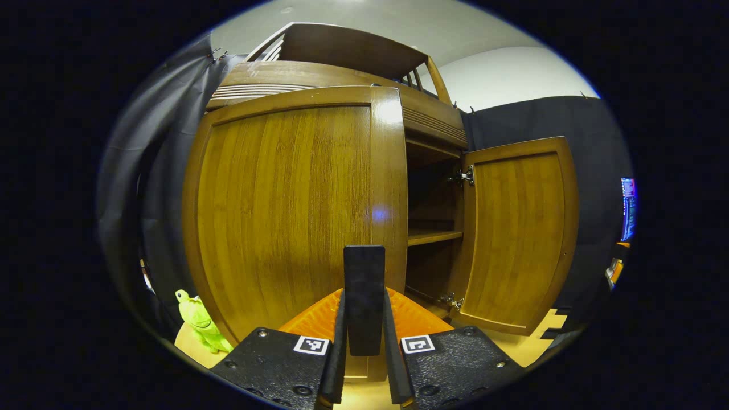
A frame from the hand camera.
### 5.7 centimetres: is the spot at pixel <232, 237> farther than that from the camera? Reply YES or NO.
YES

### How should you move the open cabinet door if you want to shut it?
Swing it gently on its hinges

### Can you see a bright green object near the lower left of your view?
Yes, there is a bright green object at the lower left.

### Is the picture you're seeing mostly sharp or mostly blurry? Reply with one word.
Sharp

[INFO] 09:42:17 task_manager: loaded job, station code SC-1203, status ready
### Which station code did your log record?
SC-1203

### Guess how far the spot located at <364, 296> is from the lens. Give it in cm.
11.0 centimetres

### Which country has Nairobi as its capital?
Kenya

